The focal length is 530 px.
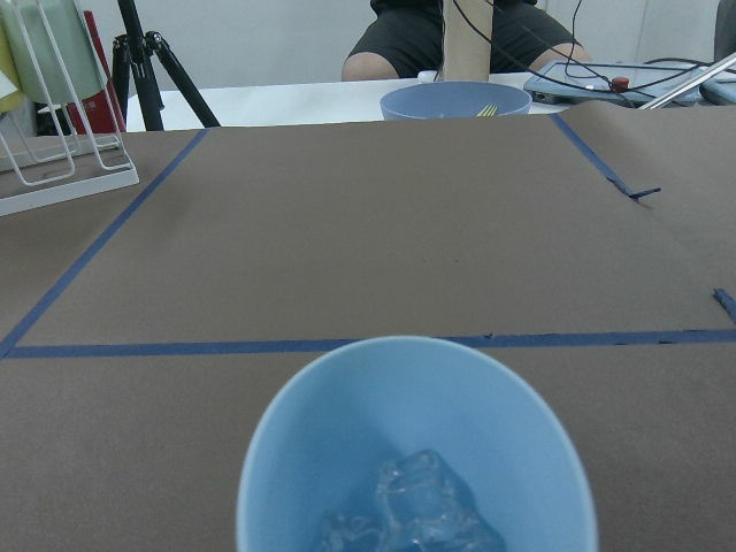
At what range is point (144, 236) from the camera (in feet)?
1.329

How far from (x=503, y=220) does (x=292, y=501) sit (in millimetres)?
275

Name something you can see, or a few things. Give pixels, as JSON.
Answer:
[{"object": "ice", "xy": [409, 507]}]

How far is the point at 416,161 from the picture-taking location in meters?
0.506

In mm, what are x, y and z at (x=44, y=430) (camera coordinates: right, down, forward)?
(-149, 70, 245)

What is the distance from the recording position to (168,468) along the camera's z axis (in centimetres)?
22.4

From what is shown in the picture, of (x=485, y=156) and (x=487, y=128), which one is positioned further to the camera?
(x=487, y=128)

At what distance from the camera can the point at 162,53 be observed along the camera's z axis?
0.743 metres

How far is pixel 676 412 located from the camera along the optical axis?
0.766 ft

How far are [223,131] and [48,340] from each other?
1.235 feet

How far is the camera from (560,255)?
348 millimetres

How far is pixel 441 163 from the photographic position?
1.630 feet

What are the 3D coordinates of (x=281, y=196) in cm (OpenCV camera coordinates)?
(-7.4, -7.0, 45.3)

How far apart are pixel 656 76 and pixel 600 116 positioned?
544mm

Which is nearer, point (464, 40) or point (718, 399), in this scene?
point (718, 399)

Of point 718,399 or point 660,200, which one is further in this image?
point 660,200

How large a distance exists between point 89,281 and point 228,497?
0.211m

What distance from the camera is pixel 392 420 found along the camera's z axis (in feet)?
0.653
